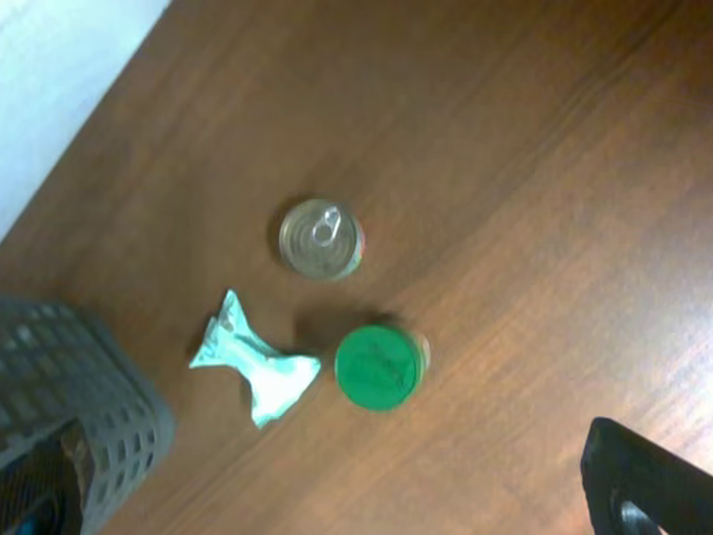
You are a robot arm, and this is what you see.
Which is closest to the gripper fingers — the green lid or the container at <320, 232>?

the green lid

